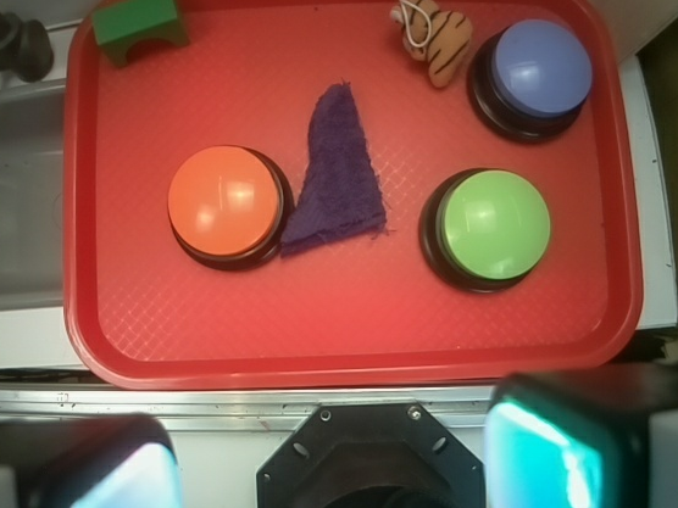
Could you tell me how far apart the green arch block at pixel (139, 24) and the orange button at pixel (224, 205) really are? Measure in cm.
The distance is about 15.3 centimetres.
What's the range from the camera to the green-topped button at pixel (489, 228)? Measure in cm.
Roughly 26.1 centimetres from the viewpoint.
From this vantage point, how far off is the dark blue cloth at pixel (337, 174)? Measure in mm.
282 millimetres, roughly.
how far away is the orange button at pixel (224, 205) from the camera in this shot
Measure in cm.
The depth is 26.1 centimetres.
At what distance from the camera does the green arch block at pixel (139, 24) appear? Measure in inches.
I'd estimate 10.7 inches.
